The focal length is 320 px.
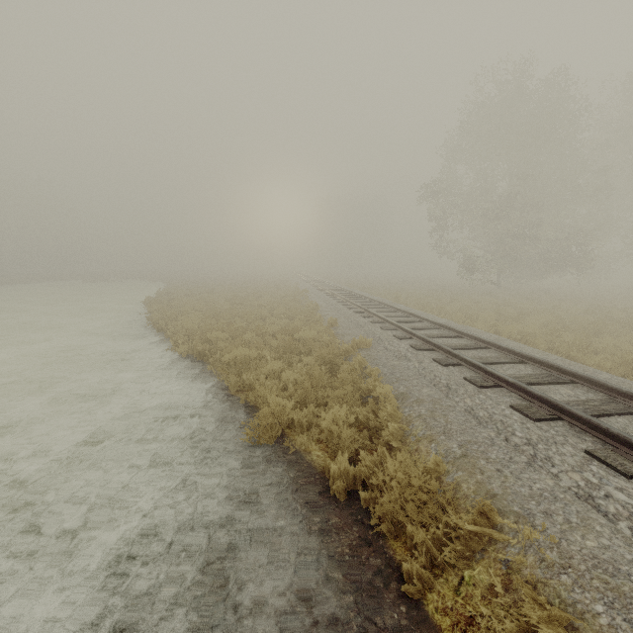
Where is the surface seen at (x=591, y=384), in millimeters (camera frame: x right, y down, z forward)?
(4970, 1222, 5711)

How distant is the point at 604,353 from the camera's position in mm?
9531

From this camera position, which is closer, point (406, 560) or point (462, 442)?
point (406, 560)

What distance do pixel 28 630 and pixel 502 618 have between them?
3.95 meters

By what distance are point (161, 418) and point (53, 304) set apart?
25104 millimetres

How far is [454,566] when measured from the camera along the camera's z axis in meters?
3.00

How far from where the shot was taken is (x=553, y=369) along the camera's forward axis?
21.3ft

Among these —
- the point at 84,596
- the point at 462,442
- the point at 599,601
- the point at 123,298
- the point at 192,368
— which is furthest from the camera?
the point at 123,298

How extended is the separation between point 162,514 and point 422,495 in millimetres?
3129

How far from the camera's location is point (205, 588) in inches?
118

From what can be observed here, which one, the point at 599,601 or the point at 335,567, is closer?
the point at 599,601

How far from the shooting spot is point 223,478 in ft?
14.8

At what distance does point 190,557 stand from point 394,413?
10.9 ft

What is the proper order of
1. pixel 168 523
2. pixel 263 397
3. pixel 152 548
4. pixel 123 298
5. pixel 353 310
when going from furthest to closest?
pixel 123 298, pixel 353 310, pixel 263 397, pixel 168 523, pixel 152 548

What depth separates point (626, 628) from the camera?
7.02 ft

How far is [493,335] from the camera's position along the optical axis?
10.7 metres

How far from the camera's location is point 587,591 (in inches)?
93.7

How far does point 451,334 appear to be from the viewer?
9766 millimetres

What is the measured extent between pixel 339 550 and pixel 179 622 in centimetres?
155

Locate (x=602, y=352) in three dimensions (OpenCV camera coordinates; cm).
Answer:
(888, 112, 981)

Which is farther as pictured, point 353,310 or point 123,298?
point 123,298
